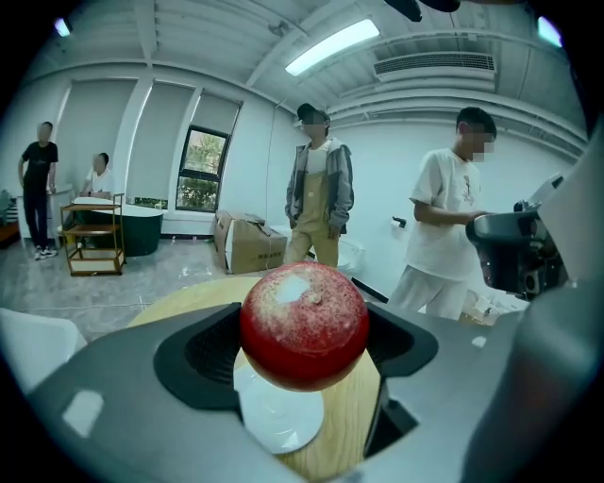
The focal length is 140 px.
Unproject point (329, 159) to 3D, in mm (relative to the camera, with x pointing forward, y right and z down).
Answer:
(870, 168, -520)

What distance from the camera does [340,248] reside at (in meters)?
1.86

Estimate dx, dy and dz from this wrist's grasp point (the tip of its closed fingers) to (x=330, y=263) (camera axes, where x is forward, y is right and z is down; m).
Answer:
(1.033, 0.206, 0.158)

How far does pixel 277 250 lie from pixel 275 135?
7.043ft

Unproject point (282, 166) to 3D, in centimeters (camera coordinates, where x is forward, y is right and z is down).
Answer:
(260.1, -43.0, -140.4)

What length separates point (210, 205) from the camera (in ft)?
7.31

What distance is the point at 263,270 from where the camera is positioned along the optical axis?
5.814 feet

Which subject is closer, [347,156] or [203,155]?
[347,156]

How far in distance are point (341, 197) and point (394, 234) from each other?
3.700 ft

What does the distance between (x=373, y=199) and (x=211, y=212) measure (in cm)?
261.7

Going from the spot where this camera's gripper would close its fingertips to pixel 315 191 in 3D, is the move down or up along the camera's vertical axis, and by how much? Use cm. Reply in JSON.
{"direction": "up", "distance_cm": 39.1}

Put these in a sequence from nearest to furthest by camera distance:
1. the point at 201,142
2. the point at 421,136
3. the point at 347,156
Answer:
1. the point at 347,156
2. the point at 421,136
3. the point at 201,142

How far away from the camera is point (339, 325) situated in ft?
0.20

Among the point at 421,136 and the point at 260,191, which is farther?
the point at 260,191

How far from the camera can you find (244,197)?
2.40m

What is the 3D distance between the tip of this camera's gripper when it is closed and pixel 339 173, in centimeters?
93.5

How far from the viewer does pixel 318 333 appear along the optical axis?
0.06 m

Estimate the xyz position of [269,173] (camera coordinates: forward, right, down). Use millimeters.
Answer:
(2501, -661, -1223)

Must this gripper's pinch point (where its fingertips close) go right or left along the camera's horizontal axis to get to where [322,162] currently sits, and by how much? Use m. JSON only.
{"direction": "right", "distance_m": 0.115}

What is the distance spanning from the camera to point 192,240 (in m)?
1.96

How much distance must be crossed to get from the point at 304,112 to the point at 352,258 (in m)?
1.57

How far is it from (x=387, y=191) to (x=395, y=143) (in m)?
0.68

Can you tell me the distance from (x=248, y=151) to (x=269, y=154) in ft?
1.28

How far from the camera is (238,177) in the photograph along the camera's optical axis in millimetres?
2228

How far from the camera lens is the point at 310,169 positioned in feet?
3.17

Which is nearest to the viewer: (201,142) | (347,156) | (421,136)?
(347,156)

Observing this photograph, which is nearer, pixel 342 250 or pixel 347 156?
pixel 347 156
